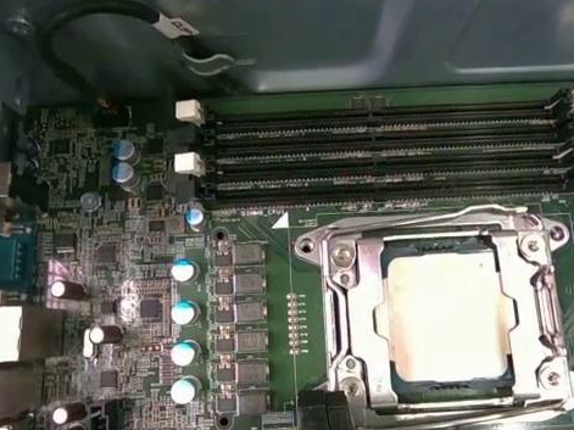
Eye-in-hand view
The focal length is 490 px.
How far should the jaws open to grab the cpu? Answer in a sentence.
I'd say 4.4 cm.

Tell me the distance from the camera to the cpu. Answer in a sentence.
It's roughly 16.7 cm from the lens.

